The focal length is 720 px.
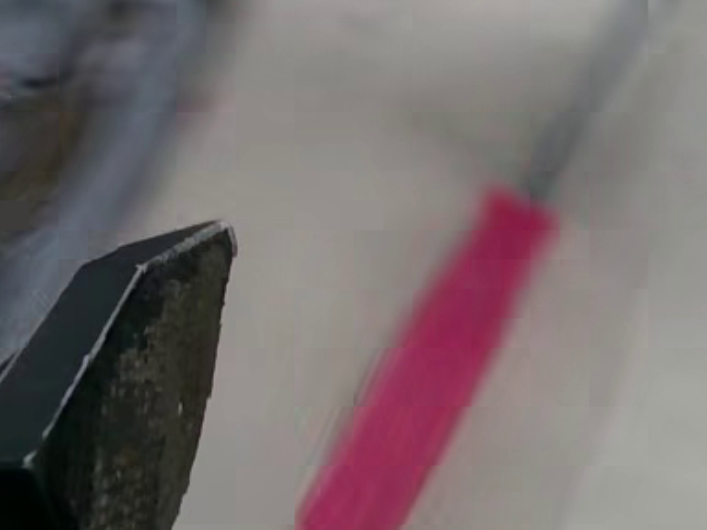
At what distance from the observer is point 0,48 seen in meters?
0.184

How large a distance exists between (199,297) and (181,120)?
10.1 centimetres

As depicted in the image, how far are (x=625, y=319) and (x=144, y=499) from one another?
0.354 feet

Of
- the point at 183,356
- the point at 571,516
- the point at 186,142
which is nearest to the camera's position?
the point at 183,356

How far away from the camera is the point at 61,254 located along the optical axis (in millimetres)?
172

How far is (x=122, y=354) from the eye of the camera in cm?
6.9

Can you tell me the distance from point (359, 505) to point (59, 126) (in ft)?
0.365

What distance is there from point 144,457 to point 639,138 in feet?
0.399

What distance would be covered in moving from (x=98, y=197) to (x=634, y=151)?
12.2 cm

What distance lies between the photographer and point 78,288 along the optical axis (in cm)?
7.3

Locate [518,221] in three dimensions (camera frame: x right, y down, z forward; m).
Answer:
(0.036, -0.010, 0.157)

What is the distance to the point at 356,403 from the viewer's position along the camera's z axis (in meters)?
0.163

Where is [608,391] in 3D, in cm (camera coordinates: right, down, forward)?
(5.3, 2.6, 14.8)

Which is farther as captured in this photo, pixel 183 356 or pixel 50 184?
pixel 50 184

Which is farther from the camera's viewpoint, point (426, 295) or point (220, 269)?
point (426, 295)

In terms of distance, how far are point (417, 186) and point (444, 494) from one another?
0.219 ft

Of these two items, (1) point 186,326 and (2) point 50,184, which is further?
(2) point 50,184

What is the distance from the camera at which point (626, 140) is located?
0.151 m

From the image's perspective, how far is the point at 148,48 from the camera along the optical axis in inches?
6.63

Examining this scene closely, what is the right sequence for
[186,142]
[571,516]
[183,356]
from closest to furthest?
[183,356]
[571,516]
[186,142]

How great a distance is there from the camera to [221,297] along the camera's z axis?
0.102 metres

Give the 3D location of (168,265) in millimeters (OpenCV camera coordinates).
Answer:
(-20, 0, 80)

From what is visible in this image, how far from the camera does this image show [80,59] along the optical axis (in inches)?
6.89
